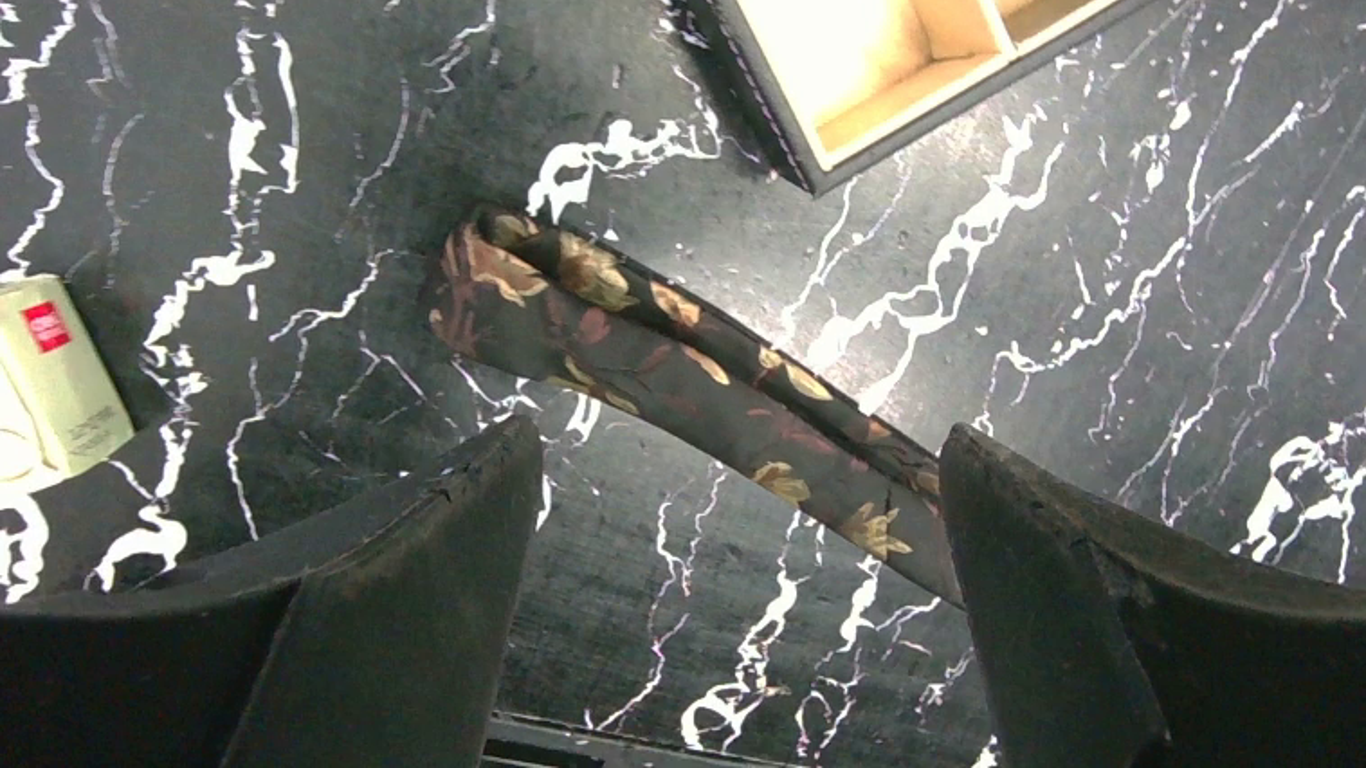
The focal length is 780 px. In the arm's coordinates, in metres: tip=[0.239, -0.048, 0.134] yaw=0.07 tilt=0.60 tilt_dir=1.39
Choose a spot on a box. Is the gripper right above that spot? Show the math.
Box: pixel (65, 426)
Going straight down, the gripper lands at: (684, 296)
Gap right in the image ≈ -0.176 m
Gap up in the image ≈ -0.027 m
Image right, in the arm's axes = (cos(yaw), sin(yaw)) = (cos(0.07), sin(0.07)) = (0.998, 0.070)
Image up, in the arm's axes = (-sin(yaw), cos(yaw)) = (-0.070, 0.998)
Move = gap right * image right + gap up * image up = -0.176 * (0.998, 0.070) + (-0.027) * (-0.070, 0.998) = (-0.174, -0.039) m
Goal = tip + move = (0.239, -0.048) + (-0.174, -0.039) = (0.065, -0.087) m
Length of the move = sqrt((-0.174)^2 + (-0.039)^2) = 0.178 m
Lined up (within 0.02 m)? 0.178 >= 0.02, so no
